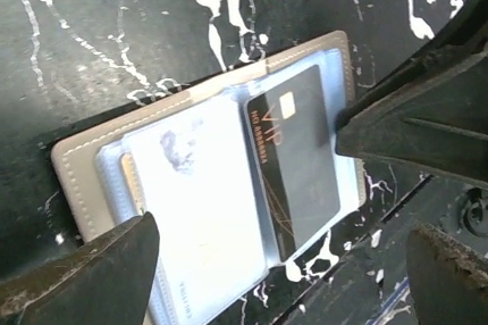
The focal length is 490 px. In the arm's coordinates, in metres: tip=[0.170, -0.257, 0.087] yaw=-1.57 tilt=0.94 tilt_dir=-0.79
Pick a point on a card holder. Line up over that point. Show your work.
Card holder: at (165, 160)
Going straight down, the gripper lands at: (170, 180)
Gap right in the image ≈ -0.002 m
Gap up in the image ≈ 0.008 m
Image right, in the arm's axes = (cos(yaw), sin(yaw)) = (cos(-1.57), sin(-1.57)) = (0.001, -1.000)
Image up, in the arm's axes = (-sin(yaw), cos(yaw)) = (1.000, 0.001)
Move = gap right × image right + gap up × image up = -0.002 × (0.001, -1.000) + 0.008 × (1.000, 0.001) = (0.008, 0.002) m
Target = tip + move = (0.170, -0.257) + (0.008, 0.002) = (0.178, -0.255) m
Distance to move = √(0.008² + 0.002²) = 0.008 m
Lined up to begin with (within 0.02 m)? 0.008 < 0.02, so yes
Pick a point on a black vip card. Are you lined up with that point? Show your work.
Black vip card: at (288, 128)
Going straight down, the gripper lands at: (170, 180)
Gap right in the image ≈ 0.063 m
Gap up in the image ≈ 0.012 m
Image right, in the arm's axes = (cos(yaw), sin(yaw)) = (cos(-1.57), sin(-1.57)) = (0.001, -1.000)
Image up, in the arm's axes = (-sin(yaw), cos(yaw)) = (1.000, 0.001)
Move = gap right × image right + gap up × image up = 0.063 × (0.001, -1.000) + 0.012 × (1.000, 0.001) = (0.012, -0.063) m
Target = tip + move = (0.170, -0.257) + (0.012, -0.063) = (0.182, -0.320) m
Distance to move = √(0.012² + (-0.063)²) = 0.064 m
Lined up (within 0.02 m)? 0.064 ≥ 0.02, so no
